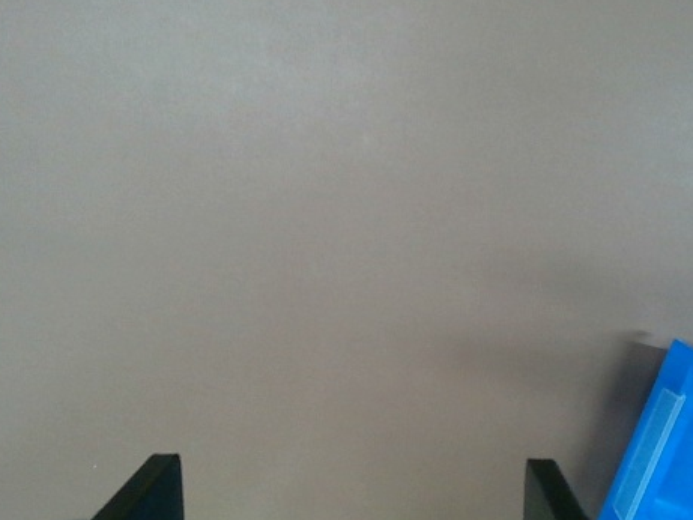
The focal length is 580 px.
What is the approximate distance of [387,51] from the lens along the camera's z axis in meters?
0.58

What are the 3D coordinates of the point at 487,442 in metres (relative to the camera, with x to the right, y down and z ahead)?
(0.159, 0.206, 0.640)

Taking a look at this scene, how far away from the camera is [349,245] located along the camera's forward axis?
0.62 metres

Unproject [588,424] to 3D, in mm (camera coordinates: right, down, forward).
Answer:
(268, 182, 620)

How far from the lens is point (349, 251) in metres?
0.62

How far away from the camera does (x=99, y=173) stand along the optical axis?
2.123 ft

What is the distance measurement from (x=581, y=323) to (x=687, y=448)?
0.602 ft

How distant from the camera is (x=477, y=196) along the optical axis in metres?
0.59

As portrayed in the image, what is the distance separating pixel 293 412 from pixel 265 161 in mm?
281

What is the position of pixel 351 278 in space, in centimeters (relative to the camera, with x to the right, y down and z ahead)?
(0.6, 2.0, 62.9)

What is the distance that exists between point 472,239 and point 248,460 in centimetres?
36.4

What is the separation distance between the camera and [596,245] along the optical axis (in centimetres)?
58.6

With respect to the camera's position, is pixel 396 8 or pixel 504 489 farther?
pixel 504 489

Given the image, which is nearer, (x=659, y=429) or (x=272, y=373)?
(x=659, y=429)

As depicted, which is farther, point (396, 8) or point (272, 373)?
point (272, 373)

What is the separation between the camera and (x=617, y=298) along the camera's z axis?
23.31 inches

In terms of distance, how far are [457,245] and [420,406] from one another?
186 mm

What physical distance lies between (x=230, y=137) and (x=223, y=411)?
307 mm

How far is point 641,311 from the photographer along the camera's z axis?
591 millimetres

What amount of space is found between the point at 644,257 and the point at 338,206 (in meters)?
0.32

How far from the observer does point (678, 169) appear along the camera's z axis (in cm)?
56.1
